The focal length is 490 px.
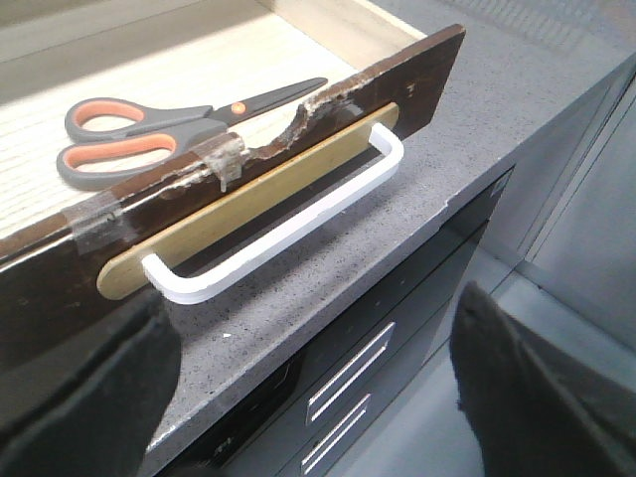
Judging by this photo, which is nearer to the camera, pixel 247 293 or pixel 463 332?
pixel 463 332

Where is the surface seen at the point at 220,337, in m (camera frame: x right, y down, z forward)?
(-0.072, 0.089, 0.358)

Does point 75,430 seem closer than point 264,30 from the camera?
Yes

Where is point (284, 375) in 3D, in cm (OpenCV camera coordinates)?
(-3.0, 14.0, 43.2)

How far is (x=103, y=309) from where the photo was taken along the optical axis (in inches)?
9.01

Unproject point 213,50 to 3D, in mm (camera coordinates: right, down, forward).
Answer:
(-82, -130, 382)

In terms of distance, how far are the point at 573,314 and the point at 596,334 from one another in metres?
0.069

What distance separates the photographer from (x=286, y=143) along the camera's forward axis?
0.251 meters

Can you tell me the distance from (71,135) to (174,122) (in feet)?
0.203

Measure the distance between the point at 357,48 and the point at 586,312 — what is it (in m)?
1.110

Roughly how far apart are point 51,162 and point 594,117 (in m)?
0.830

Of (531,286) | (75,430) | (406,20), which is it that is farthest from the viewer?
(531,286)

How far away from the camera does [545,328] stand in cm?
125.7

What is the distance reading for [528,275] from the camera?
1.264 metres

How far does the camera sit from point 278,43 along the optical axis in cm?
39.7

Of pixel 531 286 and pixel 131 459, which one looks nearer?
pixel 131 459

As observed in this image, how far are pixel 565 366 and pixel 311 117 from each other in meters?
0.193

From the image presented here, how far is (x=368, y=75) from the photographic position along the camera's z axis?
0.881 feet

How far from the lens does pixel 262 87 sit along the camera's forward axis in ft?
1.178

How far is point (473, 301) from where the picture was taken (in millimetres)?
101

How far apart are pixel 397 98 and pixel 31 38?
268 millimetres

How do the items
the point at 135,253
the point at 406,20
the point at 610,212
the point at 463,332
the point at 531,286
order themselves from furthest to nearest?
the point at 531,286
the point at 610,212
the point at 406,20
the point at 135,253
the point at 463,332

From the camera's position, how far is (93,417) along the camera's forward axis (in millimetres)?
78
